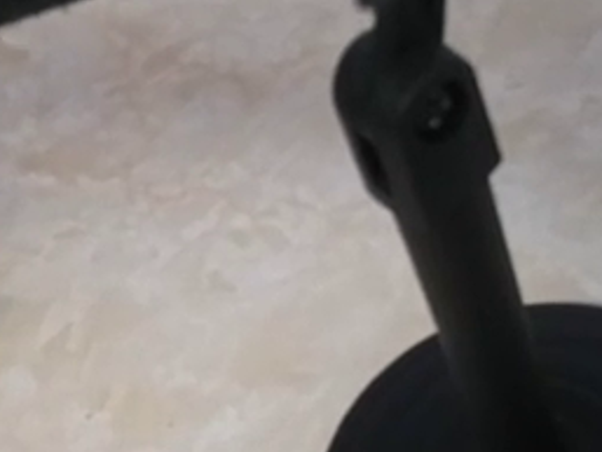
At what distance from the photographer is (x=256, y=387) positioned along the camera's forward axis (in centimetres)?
34.2

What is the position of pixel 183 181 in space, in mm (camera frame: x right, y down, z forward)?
(-40, -15, 409)

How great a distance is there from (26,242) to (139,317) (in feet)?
0.211

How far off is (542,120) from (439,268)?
185mm

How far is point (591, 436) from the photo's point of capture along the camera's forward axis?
0.926 ft

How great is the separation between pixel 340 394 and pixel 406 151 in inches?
6.39

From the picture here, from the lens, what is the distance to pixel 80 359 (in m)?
0.370

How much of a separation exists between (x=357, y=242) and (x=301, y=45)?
0.334 ft

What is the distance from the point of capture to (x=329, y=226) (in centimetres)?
37.5

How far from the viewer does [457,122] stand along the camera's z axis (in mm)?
181

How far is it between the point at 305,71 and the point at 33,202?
10.9cm

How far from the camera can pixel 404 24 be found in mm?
176

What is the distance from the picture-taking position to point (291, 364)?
344 millimetres

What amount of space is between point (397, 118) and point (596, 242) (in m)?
0.178

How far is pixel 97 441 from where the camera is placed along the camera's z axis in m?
0.346

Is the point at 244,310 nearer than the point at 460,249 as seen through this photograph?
No

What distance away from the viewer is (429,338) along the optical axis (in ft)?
1.038

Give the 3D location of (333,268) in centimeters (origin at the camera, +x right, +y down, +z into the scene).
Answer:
(1.0, 1.3, 36.3)

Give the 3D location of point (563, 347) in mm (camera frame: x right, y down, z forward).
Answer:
(67, 31, 303)
